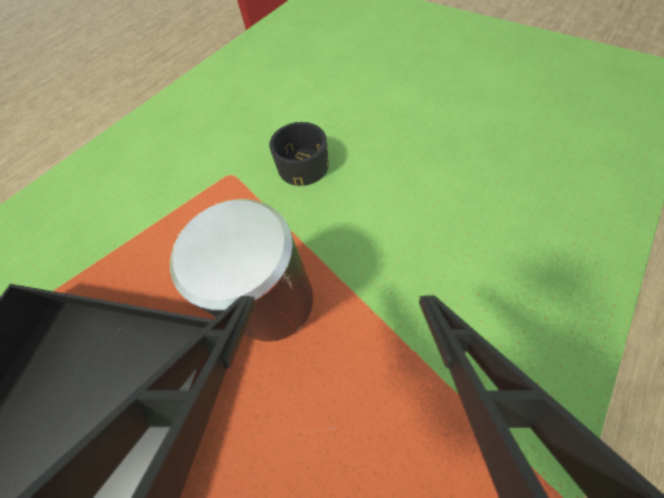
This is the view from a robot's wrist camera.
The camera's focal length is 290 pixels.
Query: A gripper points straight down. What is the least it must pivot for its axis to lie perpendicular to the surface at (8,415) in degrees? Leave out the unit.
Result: 0
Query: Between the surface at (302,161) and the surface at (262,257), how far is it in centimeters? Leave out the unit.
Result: 16
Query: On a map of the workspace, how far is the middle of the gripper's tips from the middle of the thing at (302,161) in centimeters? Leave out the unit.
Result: 21
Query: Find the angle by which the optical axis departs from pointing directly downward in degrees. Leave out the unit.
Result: 28
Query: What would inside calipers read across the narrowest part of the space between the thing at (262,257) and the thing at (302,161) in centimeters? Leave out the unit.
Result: 10
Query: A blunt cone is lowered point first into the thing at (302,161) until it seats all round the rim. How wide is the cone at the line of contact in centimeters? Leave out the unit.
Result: 5
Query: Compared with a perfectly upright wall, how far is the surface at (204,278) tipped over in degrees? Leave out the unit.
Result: 90
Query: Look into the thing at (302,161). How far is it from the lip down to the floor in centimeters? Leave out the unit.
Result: 3
